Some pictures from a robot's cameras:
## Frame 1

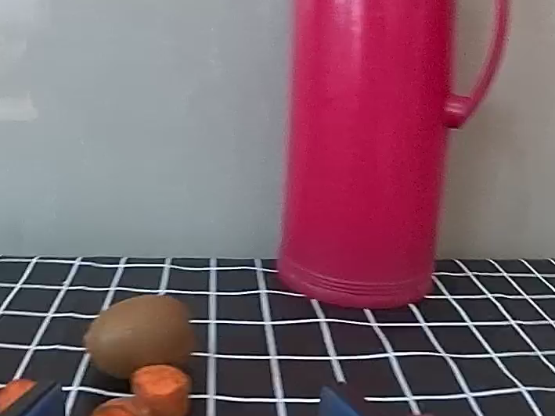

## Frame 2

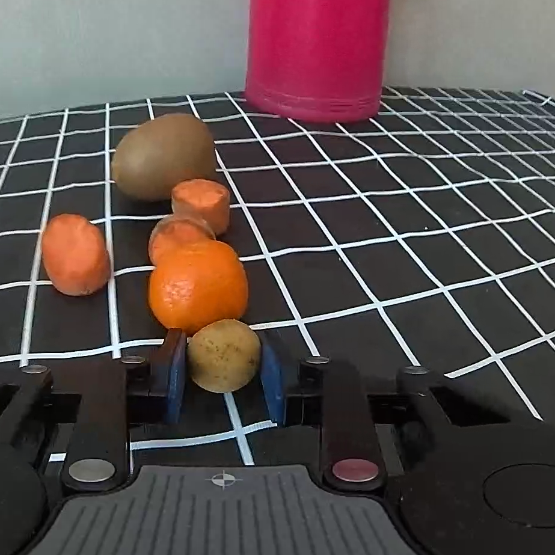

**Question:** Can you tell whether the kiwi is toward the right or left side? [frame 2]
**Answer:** left

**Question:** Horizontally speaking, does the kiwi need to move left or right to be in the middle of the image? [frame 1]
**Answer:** right

